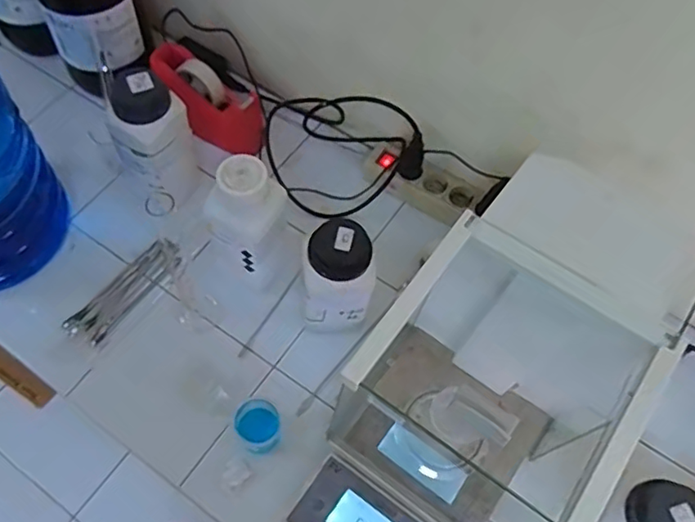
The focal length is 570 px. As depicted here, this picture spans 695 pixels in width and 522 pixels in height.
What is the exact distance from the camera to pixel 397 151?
0.911 m

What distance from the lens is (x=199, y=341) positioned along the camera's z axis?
0.761 meters

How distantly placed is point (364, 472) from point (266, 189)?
355mm

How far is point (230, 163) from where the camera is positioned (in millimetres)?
660

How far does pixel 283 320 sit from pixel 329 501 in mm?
260

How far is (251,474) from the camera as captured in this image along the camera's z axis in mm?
690

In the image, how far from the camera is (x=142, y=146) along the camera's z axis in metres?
0.758

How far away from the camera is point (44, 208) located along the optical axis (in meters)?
0.749

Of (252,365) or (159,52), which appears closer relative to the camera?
(252,365)

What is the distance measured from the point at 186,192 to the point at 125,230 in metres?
0.127

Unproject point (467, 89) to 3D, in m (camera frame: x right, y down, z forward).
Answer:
(0.160, -0.232, 0.826)

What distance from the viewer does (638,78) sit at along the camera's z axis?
780 millimetres

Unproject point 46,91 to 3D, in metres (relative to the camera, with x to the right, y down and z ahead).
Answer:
(-0.544, -0.304, 0.995)

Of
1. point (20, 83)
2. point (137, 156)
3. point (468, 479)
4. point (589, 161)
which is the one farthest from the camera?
point (20, 83)

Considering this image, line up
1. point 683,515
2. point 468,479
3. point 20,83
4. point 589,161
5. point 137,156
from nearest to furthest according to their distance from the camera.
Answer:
point 683,515, point 468,479, point 137,156, point 589,161, point 20,83

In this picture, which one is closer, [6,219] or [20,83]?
[6,219]

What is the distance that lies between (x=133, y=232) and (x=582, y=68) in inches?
27.41

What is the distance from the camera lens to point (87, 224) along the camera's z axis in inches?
34.03

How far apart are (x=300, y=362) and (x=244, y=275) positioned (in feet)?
0.490

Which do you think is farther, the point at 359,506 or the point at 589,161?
the point at 589,161

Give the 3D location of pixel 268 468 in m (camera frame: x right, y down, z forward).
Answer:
(-0.102, 0.265, 0.698)

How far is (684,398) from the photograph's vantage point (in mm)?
786

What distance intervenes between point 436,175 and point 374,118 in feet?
1.213
